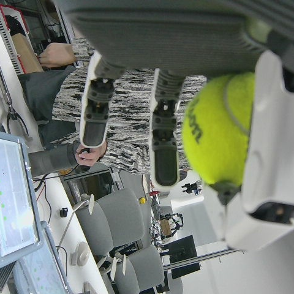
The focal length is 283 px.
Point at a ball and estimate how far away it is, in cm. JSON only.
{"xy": [220, 129], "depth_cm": 10.1}
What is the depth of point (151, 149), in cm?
20.2
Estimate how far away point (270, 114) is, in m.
0.072
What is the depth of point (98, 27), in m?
0.083
